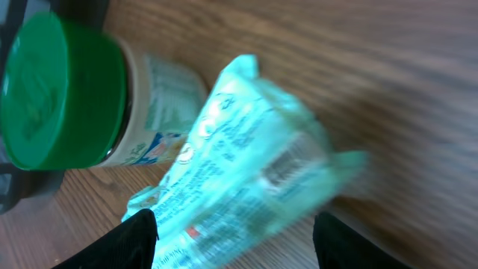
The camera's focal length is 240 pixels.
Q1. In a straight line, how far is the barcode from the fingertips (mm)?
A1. 38 mm, roughly.

